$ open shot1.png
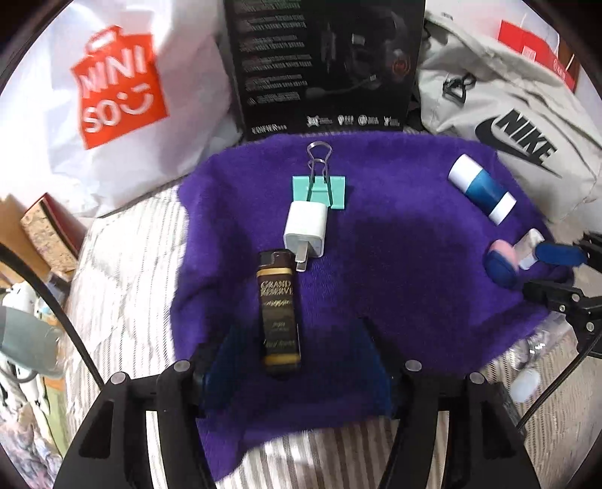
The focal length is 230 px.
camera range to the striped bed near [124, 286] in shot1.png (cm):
16.4
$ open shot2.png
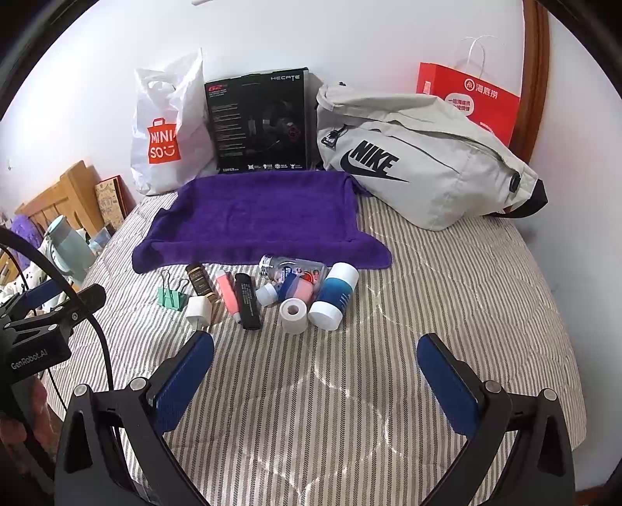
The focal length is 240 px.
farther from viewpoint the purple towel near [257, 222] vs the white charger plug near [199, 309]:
purple towel
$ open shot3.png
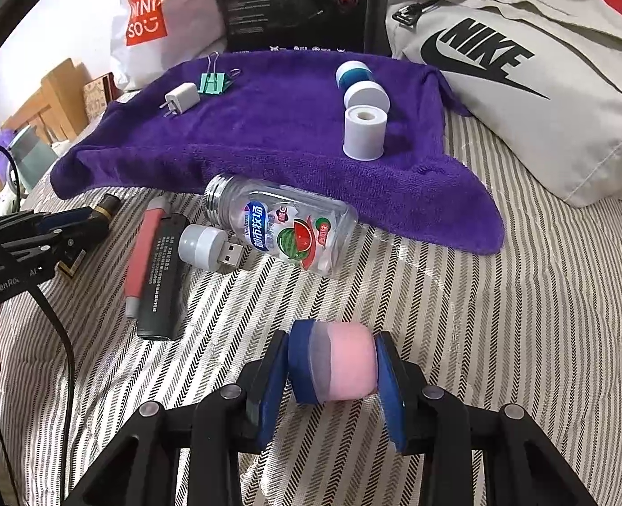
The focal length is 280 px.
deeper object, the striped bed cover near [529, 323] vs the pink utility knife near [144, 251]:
pink utility knife
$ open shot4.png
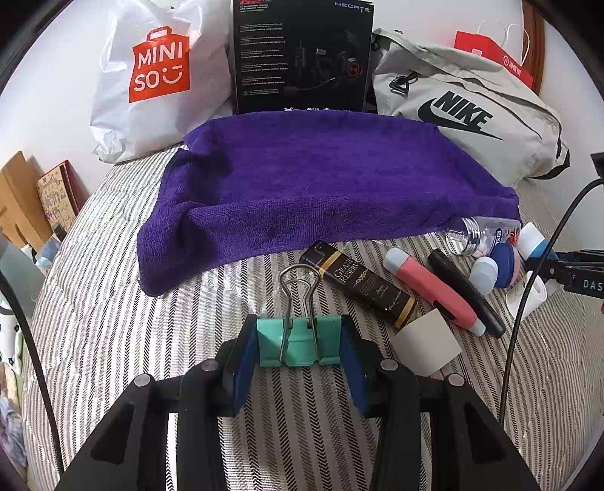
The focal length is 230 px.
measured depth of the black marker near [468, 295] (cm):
12.5
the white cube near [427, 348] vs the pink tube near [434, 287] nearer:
white cube
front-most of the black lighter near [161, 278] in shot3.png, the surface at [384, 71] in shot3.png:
black lighter near [161, 278] in shot3.png
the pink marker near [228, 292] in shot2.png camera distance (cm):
28.6
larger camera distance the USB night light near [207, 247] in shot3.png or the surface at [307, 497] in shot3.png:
USB night light near [207, 247] in shot3.png
